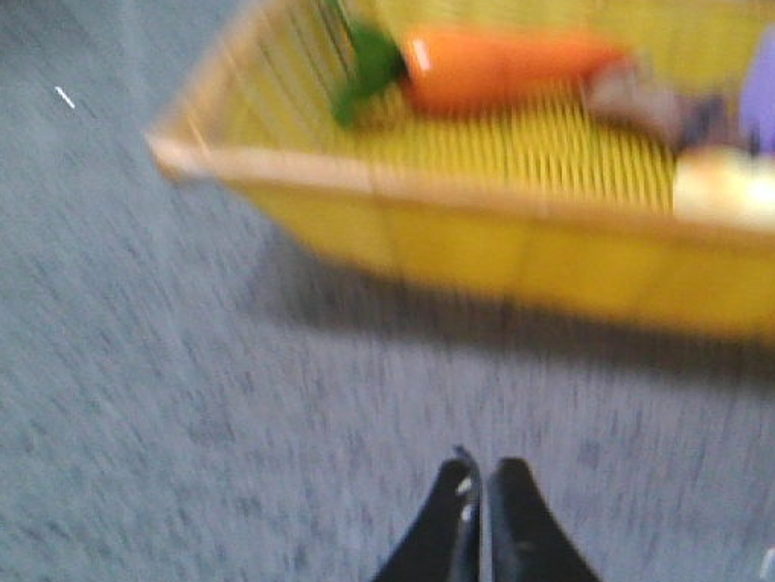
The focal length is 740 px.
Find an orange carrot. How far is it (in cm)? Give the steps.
Position in the image: (465, 69)
Opposite edges: (515, 31), (515, 99)
Size in the image = 99 − 31 = 68 px
Real size ≈ 3.5 cm
Distance from the camera = focal length × real size / size in the image = 740 × 3.5 / 68 = 38.1 cm
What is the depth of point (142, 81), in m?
0.38
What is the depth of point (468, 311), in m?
0.27
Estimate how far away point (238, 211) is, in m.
0.30
